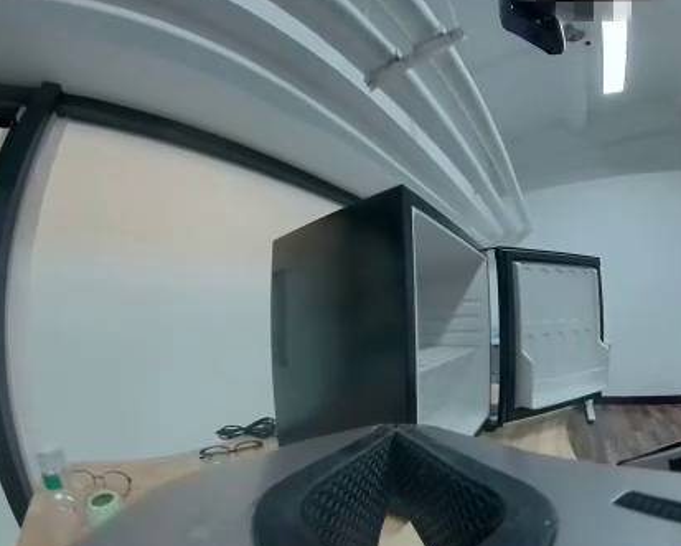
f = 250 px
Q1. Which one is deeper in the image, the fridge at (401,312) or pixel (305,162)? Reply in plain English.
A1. I think pixel (305,162).

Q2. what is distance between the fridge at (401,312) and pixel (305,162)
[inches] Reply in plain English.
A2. Roughly 42.8 inches in a straight line.

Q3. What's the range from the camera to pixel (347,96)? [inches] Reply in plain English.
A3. It's about 40.0 inches away.

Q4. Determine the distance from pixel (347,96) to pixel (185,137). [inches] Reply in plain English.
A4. Looks like 26.7 inches.

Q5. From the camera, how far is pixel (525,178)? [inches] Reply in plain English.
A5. Approximately 98.7 inches.

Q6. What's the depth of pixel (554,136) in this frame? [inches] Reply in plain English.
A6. That's 86.8 inches.

